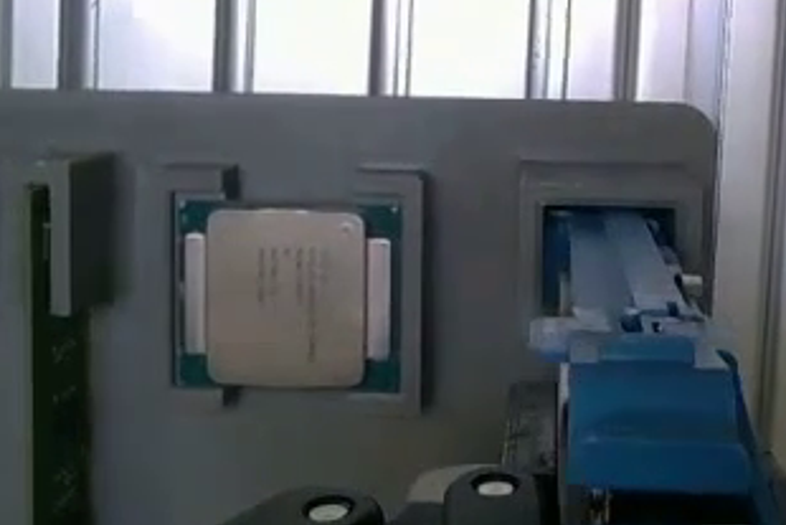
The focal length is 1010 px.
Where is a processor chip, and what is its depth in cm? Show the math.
Pixel: (282, 275)
Opposite edges: (282, 209), (282, 386)
Size in pixels = 386 - 209 = 177 px
Real size ≈ 4.2 cm
Distance from the camera = focal length * real size / size in pixels = 1010 * 4.2 / 177 = 24.0 cm
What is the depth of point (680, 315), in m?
0.152
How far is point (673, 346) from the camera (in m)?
0.134
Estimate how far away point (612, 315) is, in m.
0.154
